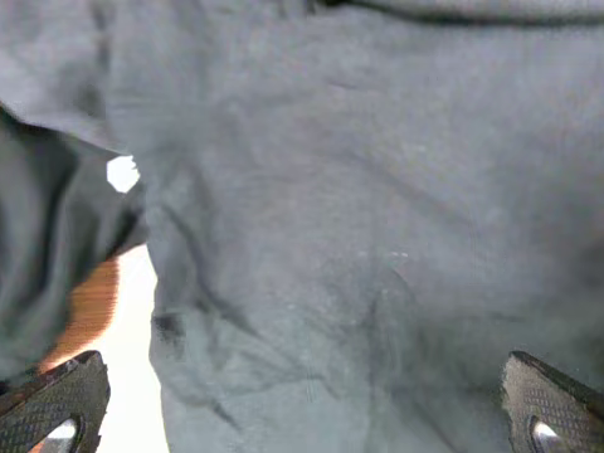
**Question:** How far to the left or right of where the gripper is pointing is the dark fabric at (20, 218) in millimeters? Just the number. Positive means right.
**Answer:** -146

**Question:** Along the gripper's pointing direction, would the dark fabric at (20, 218) lie beyond a 300 mm advance?
**Answer:** no

